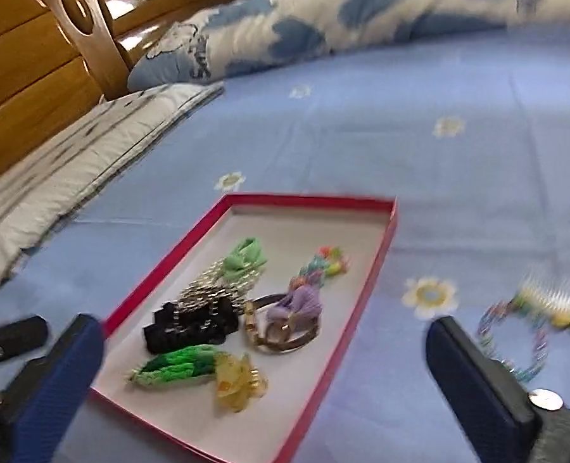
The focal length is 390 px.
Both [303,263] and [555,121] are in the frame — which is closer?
[303,263]

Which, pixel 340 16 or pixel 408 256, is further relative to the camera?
pixel 340 16

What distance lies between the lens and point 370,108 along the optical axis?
0.611 meters

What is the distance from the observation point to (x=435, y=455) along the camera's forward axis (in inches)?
7.74

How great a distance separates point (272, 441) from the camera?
23.7cm

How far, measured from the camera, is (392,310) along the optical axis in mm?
302

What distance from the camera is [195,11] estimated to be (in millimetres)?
1377

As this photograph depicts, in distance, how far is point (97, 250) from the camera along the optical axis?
498mm

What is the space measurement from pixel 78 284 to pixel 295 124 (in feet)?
1.388

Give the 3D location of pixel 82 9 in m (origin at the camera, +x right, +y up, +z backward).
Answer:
(-0.636, 0.696, -0.967)

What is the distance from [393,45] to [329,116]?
39.2 centimetres

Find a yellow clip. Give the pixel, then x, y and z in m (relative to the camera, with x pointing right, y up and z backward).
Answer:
[238, 382], at (-0.031, -0.107, -0.259)

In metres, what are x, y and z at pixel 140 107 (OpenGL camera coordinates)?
(-0.319, 0.273, -0.795)

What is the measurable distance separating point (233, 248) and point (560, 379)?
34.1cm

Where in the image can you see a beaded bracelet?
[510,341]

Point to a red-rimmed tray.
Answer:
(371,272)

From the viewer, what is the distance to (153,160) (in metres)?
0.695

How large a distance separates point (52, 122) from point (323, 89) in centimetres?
75.4

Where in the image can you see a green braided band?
[178, 370]

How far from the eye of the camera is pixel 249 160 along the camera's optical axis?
0.585 metres

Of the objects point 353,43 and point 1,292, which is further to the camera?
point 353,43
